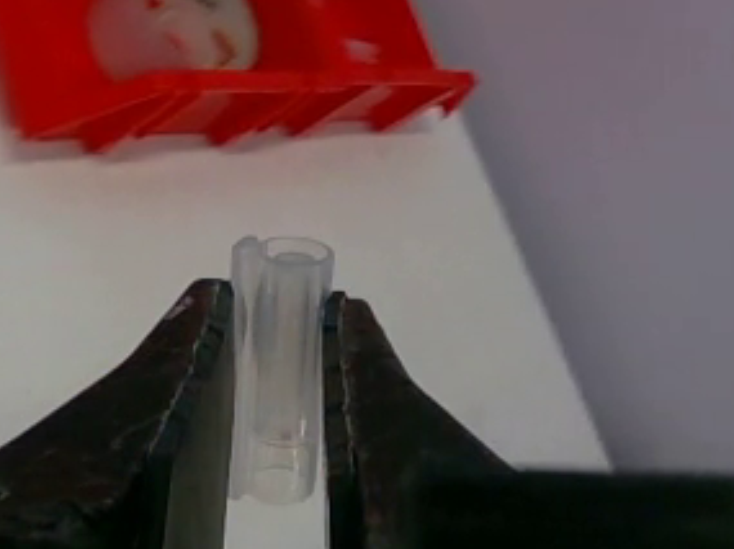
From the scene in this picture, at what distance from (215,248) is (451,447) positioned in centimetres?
45.5

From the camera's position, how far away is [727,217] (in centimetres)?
73.0

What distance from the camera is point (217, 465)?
11.9 cm

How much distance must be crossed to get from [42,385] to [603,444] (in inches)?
19.69

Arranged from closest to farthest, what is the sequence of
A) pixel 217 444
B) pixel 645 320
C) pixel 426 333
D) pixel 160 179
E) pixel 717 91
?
pixel 217 444 → pixel 160 179 → pixel 426 333 → pixel 717 91 → pixel 645 320

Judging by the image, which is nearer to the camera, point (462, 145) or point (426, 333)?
point (426, 333)

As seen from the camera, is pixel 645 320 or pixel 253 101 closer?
pixel 253 101

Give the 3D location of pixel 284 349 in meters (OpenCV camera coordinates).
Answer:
(-0.012, 0.011, 0.149)

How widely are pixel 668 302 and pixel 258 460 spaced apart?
2.163ft

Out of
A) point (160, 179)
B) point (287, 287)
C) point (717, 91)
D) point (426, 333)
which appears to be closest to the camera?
point (287, 287)

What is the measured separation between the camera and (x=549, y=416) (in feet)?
2.378

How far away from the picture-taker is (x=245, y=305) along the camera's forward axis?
14.8 centimetres

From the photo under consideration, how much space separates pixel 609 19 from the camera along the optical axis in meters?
0.755

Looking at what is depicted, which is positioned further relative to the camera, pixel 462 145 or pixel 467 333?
pixel 462 145

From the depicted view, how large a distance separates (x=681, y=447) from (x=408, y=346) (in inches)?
10.55

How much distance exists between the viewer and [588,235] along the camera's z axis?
0.791m

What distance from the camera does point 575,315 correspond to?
0.806 m

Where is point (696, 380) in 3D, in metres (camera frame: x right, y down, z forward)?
(0.242, 0.076, 0.761)

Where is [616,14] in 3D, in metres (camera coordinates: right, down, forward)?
(0.186, -0.194, 0.751)

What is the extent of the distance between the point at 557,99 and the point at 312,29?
0.298 meters

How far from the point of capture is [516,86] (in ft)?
2.643

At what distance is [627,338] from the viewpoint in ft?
2.580

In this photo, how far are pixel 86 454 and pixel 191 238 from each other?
0.446 meters
